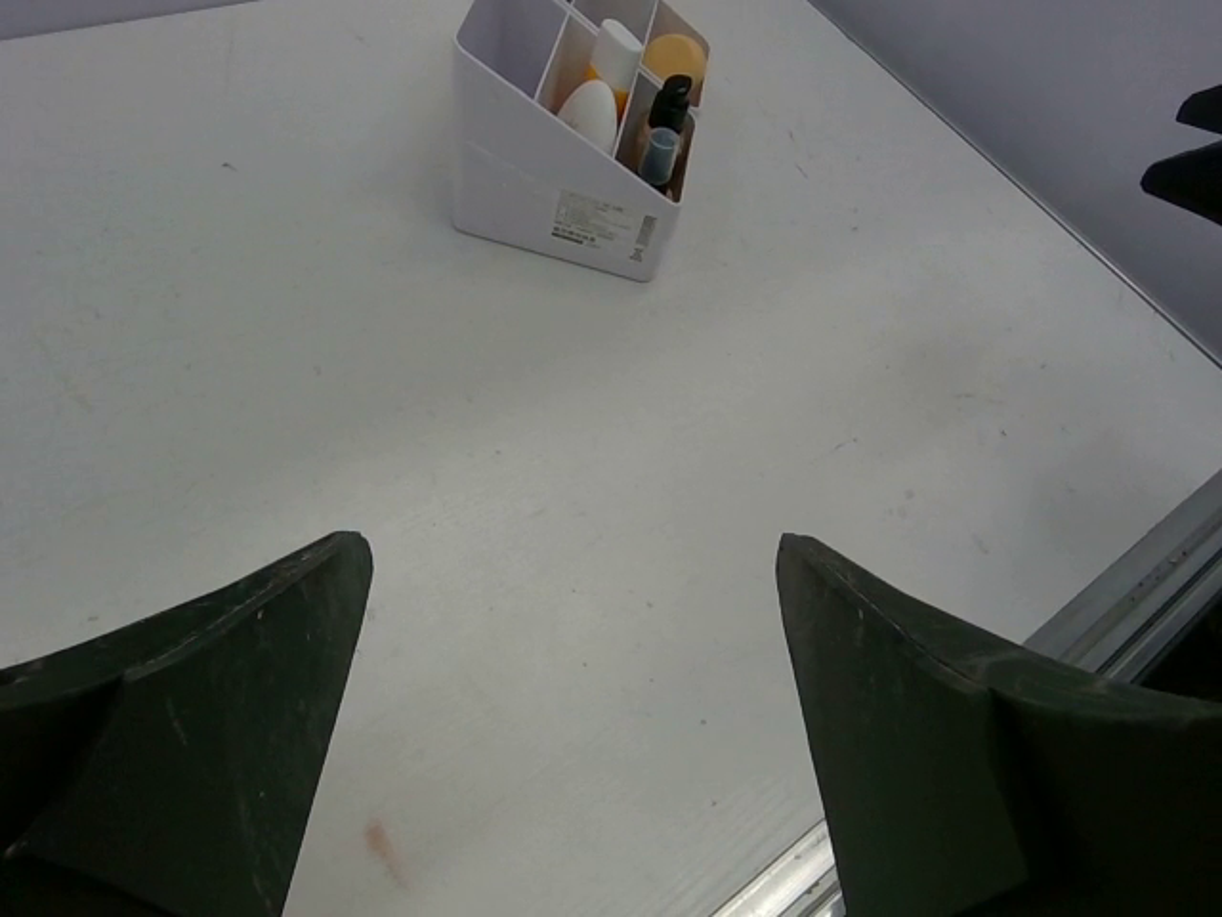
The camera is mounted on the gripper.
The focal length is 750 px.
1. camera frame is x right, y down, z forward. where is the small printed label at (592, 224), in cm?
(-0.2, -15.4, 47.7)
